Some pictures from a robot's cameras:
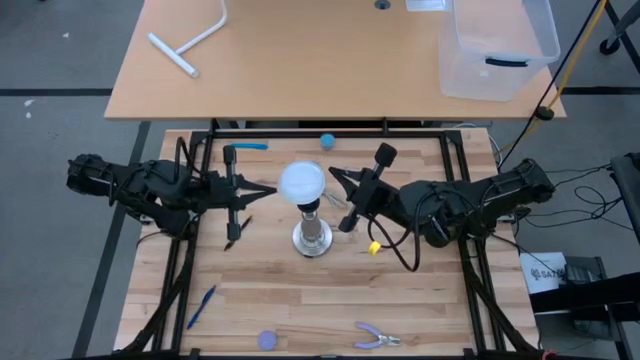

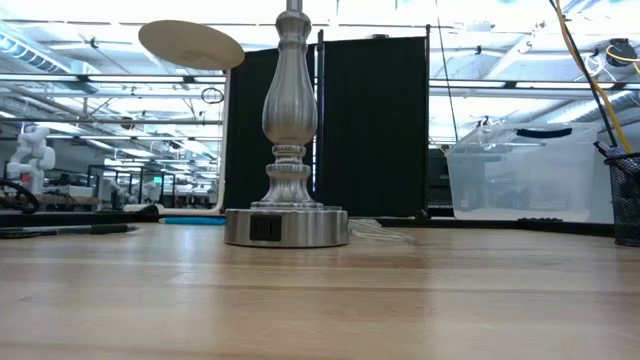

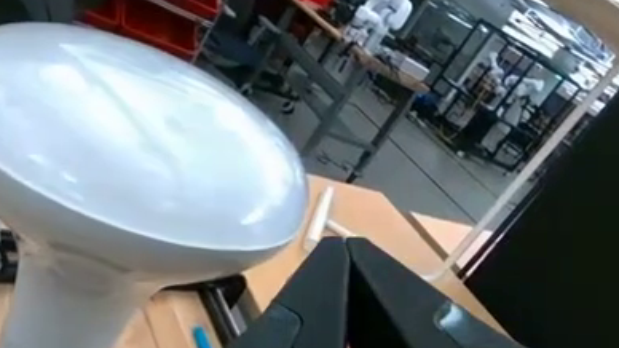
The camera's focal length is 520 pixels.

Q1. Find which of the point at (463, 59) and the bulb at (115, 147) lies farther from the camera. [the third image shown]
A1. point at (463, 59)

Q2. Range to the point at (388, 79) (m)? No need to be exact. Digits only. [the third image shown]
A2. 3.5

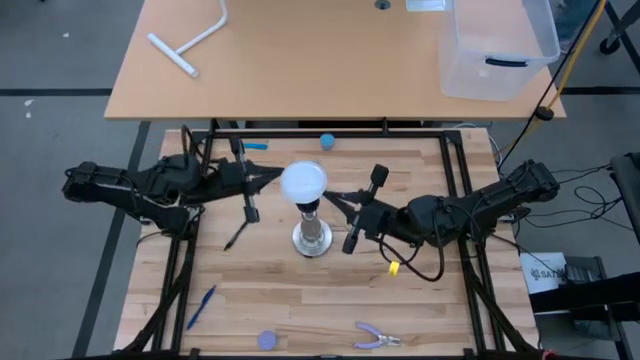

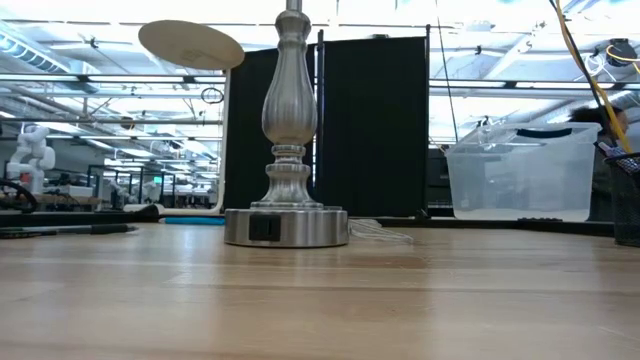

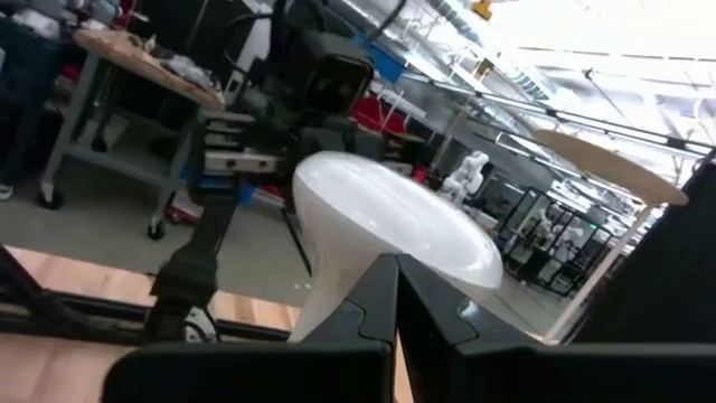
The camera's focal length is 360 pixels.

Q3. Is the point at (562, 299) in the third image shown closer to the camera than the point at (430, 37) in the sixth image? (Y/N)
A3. Y.

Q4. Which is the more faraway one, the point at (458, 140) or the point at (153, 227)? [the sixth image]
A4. point at (458, 140)

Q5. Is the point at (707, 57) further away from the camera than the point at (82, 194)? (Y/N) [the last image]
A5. Y.

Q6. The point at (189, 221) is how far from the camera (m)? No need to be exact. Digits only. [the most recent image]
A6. 2.6

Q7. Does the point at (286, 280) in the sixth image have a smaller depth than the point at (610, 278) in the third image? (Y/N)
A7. N.

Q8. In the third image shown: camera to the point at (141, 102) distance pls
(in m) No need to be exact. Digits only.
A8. 0.1

